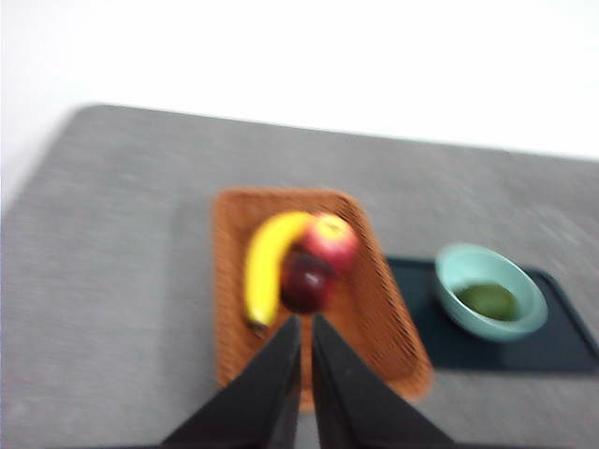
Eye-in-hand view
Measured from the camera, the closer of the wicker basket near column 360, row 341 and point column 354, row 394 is point column 354, row 394.
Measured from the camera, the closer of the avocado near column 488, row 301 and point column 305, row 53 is the avocado near column 488, row 301.
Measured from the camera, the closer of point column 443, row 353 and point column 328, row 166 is point column 443, row 353.
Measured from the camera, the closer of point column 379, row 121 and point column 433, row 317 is point column 433, row 317.
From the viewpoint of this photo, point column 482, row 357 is 50.2 centimeters away.
